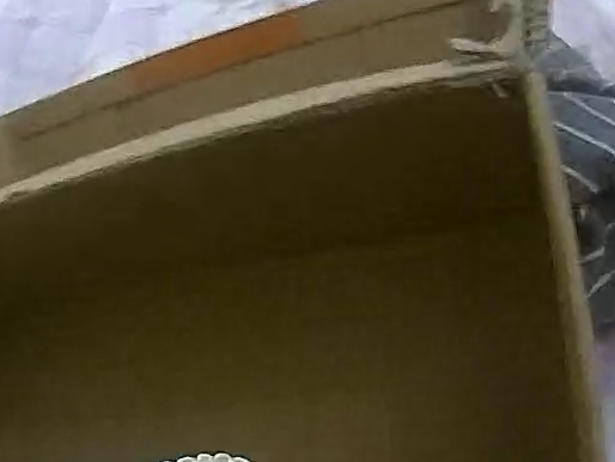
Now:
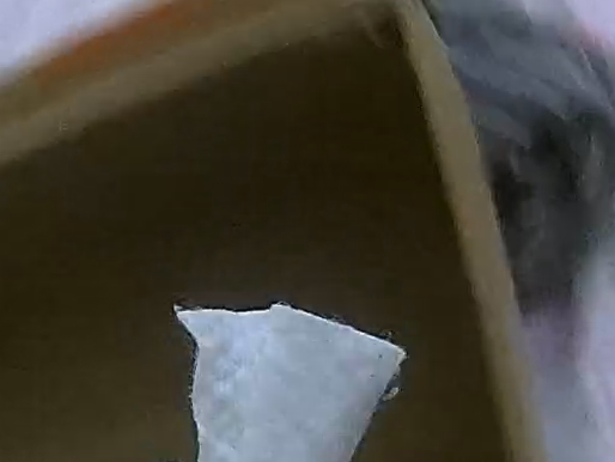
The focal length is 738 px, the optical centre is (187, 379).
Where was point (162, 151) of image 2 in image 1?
[292, 170]
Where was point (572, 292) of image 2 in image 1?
out of view
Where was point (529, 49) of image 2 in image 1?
[600, 103]
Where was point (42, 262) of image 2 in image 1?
[149, 257]
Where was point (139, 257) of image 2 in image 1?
[237, 261]
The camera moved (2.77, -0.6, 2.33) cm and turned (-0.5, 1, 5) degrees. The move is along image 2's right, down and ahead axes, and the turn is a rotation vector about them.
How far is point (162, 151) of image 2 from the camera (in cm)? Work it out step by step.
Same point in image 1: (292, 170)
Lens distortion: too large to triangulate
Depth by eye ≈ 18.3 cm
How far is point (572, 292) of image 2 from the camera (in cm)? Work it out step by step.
Same point in image 1: out of view, so can't triangulate
Depth by eye ≈ 23.8 cm
